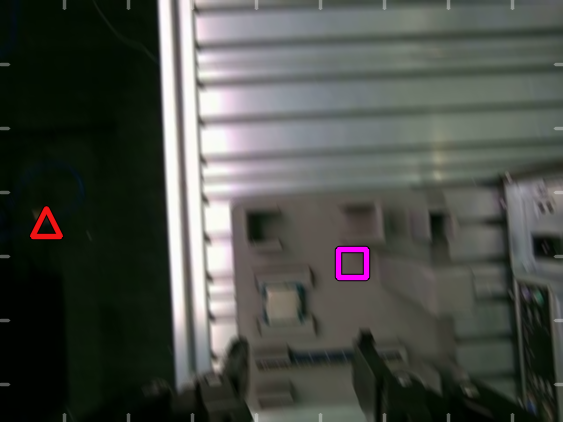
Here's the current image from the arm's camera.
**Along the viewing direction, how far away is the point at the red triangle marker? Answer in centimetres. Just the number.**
120.7

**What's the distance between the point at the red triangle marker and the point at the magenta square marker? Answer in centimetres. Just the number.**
123.6

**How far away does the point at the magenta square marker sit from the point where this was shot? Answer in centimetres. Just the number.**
35.3

